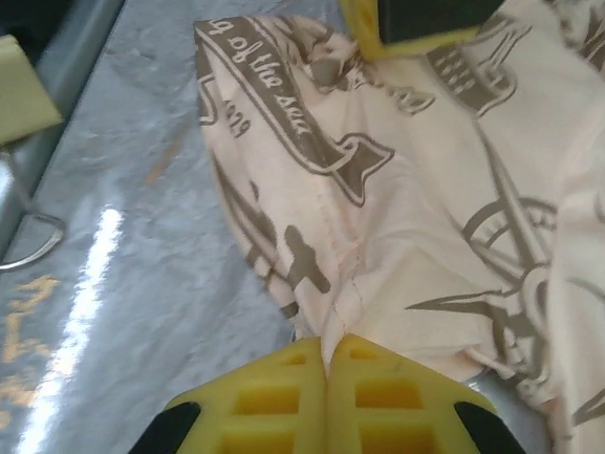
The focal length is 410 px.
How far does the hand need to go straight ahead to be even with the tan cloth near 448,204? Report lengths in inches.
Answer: 2.2 inches
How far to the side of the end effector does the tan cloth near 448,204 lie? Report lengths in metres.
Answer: right 0.042 metres
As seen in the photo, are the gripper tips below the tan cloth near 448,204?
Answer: yes
